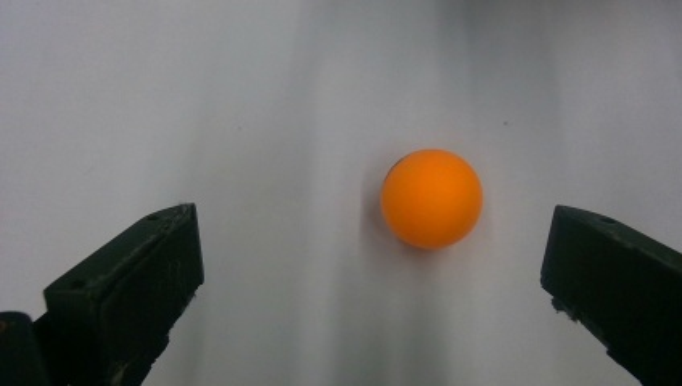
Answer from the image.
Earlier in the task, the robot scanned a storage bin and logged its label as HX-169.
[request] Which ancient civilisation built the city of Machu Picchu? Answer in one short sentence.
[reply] The Inca built Machu Picchu.
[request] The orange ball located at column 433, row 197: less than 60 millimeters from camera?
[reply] no
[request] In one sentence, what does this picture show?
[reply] A small orange ball rests on a plain pale surface, with two black gripper fingers reaching in from the lower left and right.
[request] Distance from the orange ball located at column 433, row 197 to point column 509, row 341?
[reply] They're about 73 millimeters apart.
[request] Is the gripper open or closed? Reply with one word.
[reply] Open
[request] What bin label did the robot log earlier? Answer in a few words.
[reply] HX-169
